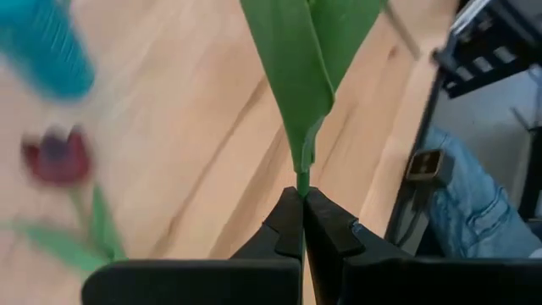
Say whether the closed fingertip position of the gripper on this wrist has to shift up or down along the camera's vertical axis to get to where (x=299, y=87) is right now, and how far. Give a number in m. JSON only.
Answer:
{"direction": "up", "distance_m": 0.040}

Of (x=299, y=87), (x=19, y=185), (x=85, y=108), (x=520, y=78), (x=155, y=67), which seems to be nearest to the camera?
(x=299, y=87)

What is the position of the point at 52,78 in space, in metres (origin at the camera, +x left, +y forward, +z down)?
(0.168, 0.207, -0.059)

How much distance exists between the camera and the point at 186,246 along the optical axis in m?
0.256

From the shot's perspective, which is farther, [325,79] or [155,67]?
[155,67]

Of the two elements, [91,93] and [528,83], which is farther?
[528,83]

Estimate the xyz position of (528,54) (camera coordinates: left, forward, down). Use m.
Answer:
(-0.532, 0.566, -0.209)

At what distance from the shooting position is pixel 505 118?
1957 mm

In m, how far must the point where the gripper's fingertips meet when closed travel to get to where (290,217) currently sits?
0.033

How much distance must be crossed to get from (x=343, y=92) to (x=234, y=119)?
0.519 ft

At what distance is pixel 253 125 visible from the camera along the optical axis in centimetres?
30.8

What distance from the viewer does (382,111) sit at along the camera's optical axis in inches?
15.26

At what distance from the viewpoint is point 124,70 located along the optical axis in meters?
0.268

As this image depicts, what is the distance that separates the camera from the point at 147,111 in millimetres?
268

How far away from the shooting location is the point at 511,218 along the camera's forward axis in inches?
22.99

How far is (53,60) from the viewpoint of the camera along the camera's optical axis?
0.189 m

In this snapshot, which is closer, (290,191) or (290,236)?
(290,236)

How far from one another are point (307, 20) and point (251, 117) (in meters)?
0.234

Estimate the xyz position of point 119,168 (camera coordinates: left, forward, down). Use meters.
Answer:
(0.140, 0.249, 0.012)

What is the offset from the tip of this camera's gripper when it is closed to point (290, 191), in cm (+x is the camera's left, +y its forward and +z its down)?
(0.4, -1.1, -0.6)

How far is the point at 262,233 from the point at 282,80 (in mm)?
47

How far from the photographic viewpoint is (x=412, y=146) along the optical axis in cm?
39.5

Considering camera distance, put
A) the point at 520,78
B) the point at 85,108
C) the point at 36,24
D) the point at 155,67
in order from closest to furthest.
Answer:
the point at 36,24 → the point at 85,108 → the point at 155,67 → the point at 520,78

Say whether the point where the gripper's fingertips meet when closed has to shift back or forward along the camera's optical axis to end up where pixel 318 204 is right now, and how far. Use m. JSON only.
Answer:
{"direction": "back", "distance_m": 0.024}

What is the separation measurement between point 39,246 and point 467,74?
835mm

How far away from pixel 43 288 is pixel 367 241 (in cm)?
26.3

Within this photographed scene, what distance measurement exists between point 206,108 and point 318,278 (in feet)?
0.801
